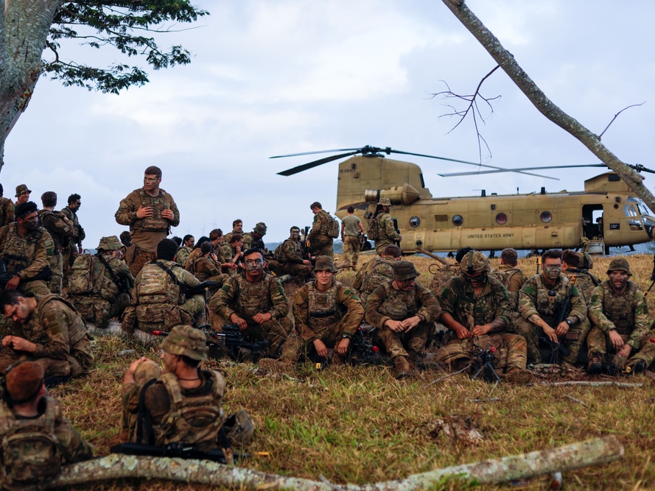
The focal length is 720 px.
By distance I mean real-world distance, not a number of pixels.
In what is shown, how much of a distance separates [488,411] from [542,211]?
19678 mm

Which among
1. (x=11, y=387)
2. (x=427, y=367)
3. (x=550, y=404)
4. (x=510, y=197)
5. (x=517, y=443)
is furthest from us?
(x=510, y=197)

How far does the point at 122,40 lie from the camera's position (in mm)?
14935

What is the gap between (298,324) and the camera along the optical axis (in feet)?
30.1

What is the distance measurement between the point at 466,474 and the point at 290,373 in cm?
352

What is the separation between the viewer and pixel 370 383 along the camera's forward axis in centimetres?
782

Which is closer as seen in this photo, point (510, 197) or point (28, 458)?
point (28, 458)

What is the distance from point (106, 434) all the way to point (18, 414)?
5.13 feet

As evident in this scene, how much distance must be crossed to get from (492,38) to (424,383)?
3.80m

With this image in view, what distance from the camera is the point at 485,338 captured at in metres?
8.85

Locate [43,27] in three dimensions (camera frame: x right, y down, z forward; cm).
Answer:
(-407, -312, 1026)

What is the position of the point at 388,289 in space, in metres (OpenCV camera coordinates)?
(0.78, 0.57, 9.20)

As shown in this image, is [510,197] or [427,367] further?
[510,197]

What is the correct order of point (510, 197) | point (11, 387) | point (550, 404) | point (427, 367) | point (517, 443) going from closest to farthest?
point (11, 387), point (517, 443), point (550, 404), point (427, 367), point (510, 197)

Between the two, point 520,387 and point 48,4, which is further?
point 48,4

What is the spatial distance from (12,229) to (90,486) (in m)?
4.97

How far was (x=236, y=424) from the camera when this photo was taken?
5949mm

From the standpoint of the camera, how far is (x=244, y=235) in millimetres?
17343

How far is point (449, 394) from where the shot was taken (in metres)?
7.41

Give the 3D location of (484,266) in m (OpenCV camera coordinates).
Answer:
(1.98, 0.26, 9.05)

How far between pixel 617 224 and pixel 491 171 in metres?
9.94

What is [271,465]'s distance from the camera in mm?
5664

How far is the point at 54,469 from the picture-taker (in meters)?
4.95
